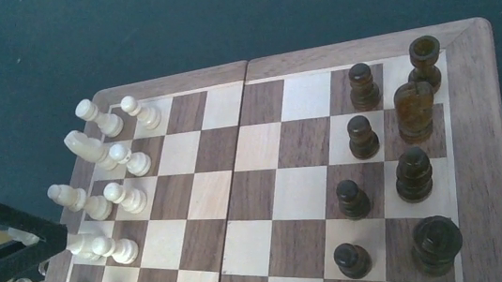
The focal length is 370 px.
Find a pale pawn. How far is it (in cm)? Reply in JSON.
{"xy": [111, 124], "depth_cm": 26.9}
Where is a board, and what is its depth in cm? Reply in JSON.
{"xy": [266, 227], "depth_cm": 20.3}
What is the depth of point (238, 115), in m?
0.236
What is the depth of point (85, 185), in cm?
27.2
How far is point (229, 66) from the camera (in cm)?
25.3
